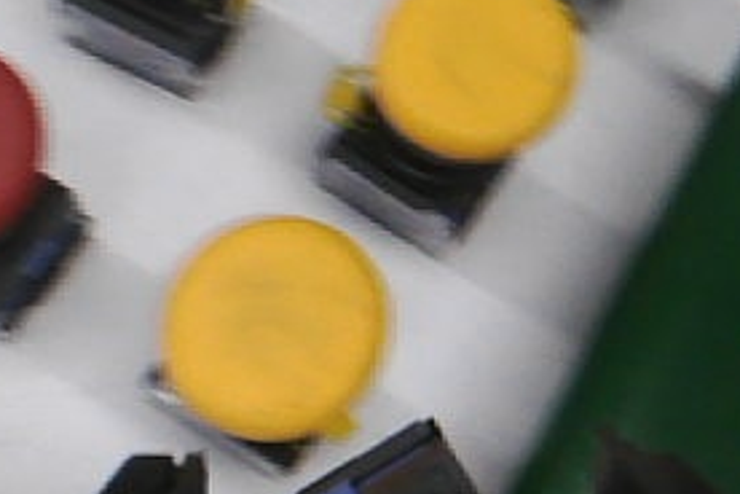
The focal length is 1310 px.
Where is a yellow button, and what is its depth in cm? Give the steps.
Location: (274, 312)
Opposite edges: (276, 218), (276, 441)
Apparent span = 441 - 218 = 223 px
True span ≈ 3.7 cm
Depth = focal length × true span / apparent span = 1310 × 3.7 / 223 = 21.7 cm
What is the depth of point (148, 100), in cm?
30.1
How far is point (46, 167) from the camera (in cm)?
29.4
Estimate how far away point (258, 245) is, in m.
0.218
